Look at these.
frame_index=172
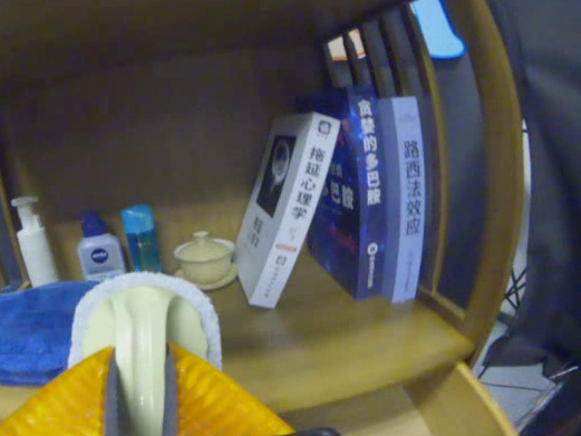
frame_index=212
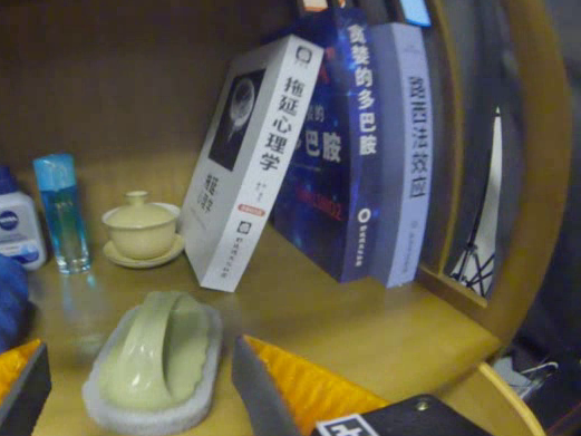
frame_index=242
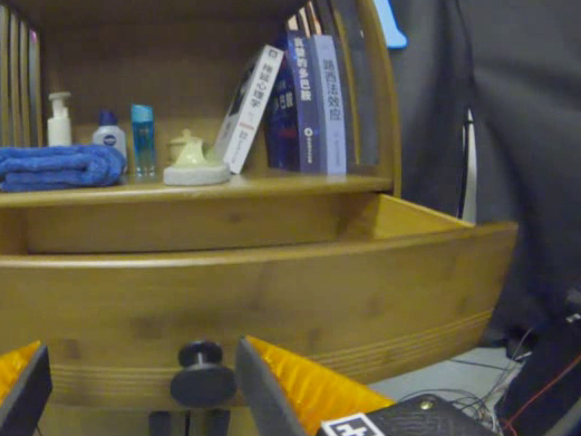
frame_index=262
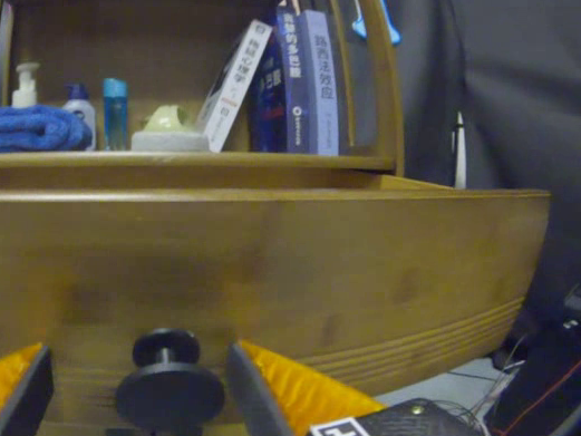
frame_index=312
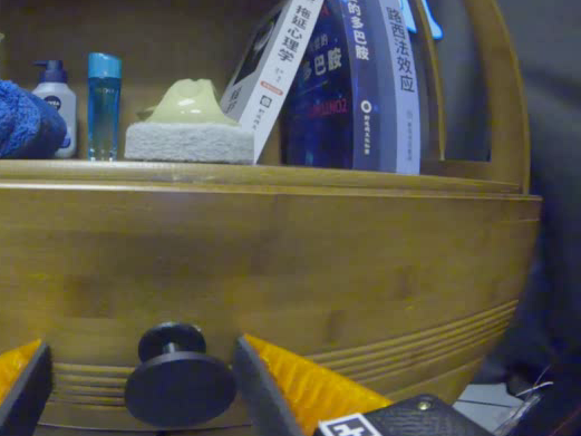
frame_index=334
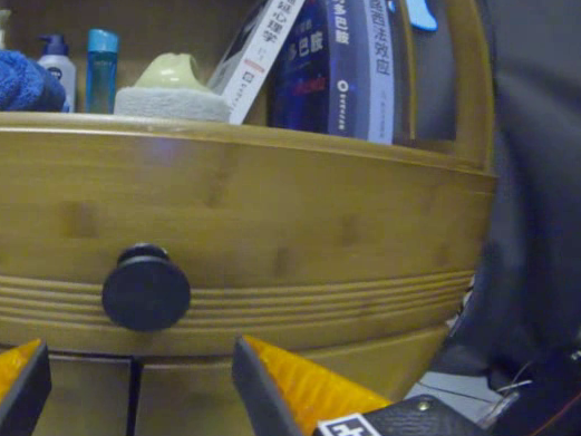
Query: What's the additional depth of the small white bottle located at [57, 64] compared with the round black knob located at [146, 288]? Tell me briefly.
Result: Roughly 19.7 centimetres.
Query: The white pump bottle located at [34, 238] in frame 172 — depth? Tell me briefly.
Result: About 39.8 centimetres.
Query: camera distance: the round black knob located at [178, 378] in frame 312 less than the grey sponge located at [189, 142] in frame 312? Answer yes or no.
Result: yes
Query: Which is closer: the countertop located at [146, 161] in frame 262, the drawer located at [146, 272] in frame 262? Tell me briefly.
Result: The drawer sits closer.
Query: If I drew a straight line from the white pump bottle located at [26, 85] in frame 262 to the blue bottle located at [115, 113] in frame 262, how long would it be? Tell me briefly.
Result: Approximately 16.9 centimetres.
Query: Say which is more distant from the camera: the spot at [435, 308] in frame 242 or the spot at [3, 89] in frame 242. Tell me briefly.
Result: the spot at [3, 89] in frame 242
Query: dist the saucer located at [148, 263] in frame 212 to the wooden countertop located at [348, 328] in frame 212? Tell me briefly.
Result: My estimate is 20.3 centimetres.
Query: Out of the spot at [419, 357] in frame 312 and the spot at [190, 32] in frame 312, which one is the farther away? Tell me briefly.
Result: The spot at [190, 32] in frame 312 sits farther back.
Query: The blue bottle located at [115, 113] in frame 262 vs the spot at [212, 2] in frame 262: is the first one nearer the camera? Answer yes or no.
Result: yes
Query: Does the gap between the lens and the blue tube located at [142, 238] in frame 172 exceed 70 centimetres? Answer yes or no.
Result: no
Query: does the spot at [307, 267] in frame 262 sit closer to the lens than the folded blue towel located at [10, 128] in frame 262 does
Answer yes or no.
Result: yes
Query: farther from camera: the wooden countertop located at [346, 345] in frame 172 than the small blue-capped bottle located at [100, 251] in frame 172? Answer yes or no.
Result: no
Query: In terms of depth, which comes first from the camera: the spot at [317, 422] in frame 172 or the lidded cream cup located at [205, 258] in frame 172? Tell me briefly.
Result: Closer: the spot at [317, 422] in frame 172
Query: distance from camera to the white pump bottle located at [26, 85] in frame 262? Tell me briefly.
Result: I'd say 44.2 centimetres.
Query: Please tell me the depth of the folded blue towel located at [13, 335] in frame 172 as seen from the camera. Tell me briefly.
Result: Estimated at 24.5 centimetres.
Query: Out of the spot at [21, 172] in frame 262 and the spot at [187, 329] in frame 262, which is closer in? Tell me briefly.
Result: Closer: the spot at [187, 329] in frame 262
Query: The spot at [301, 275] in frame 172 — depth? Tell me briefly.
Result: Approximately 51.5 centimetres.
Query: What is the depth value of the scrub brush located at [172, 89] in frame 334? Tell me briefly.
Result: 19.5 centimetres from the camera.
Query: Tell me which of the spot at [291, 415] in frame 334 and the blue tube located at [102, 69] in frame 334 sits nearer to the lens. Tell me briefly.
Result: Going with the spot at [291, 415] in frame 334.
